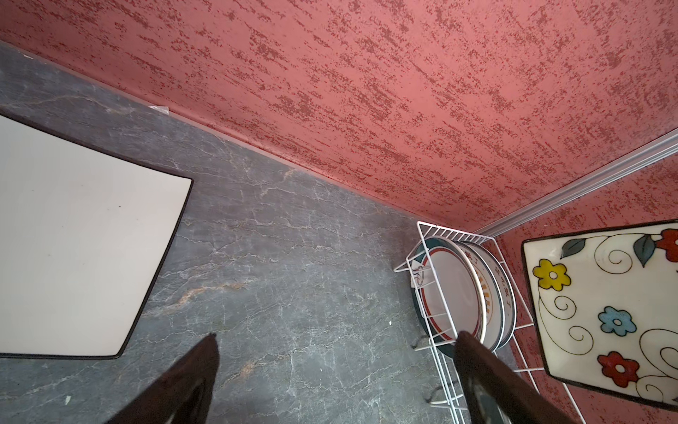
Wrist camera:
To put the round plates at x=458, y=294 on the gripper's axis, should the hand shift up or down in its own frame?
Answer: It's down.
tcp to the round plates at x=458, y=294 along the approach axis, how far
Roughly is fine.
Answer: 24 cm in the pointing direction.
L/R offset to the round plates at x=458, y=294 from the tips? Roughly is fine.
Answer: Maybe 21 cm to the right.
